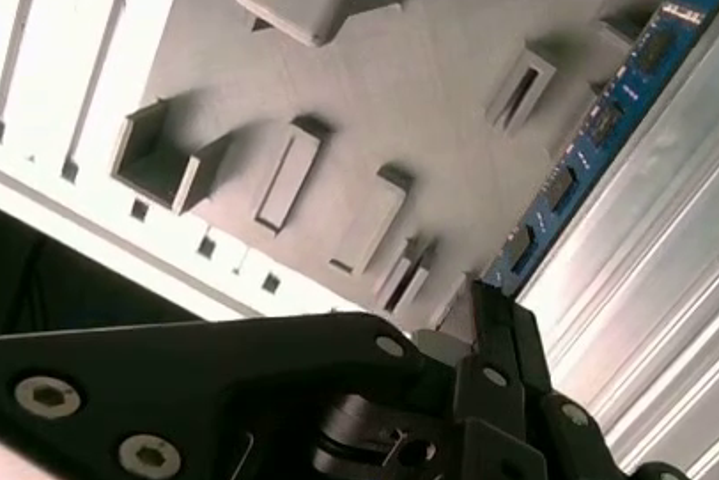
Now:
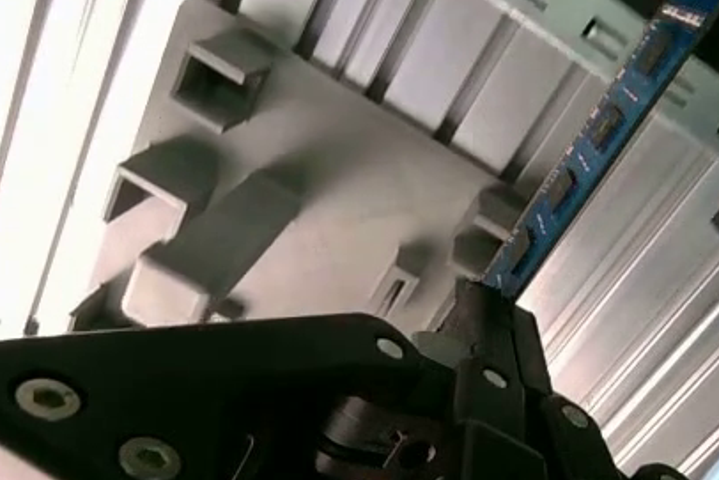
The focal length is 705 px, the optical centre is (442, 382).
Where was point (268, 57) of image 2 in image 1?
out of view
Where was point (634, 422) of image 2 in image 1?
out of view
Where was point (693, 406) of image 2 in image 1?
out of view
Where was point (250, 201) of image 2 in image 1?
out of view
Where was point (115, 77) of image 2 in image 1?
out of view
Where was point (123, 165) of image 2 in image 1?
out of view
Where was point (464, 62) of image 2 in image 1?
out of view
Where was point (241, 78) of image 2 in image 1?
out of view
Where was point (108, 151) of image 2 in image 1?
out of view
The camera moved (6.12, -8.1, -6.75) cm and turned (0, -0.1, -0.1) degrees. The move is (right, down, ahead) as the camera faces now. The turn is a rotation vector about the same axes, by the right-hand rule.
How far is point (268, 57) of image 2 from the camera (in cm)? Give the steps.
Match in image 1: out of view, so can't triangulate
Depth by eye ≈ 33.4 cm
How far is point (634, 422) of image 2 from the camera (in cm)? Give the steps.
Match in image 1: out of view, so can't triangulate
Depth by eye ≈ 43.7 cm
